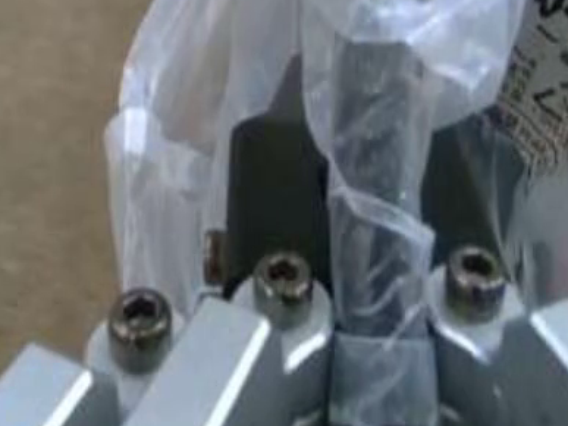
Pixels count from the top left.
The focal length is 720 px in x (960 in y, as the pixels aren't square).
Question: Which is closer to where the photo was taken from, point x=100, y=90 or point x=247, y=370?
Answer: point x=247, y=370

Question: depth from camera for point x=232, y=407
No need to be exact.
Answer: 8 cm

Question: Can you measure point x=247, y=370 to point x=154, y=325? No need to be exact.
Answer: 2 cm

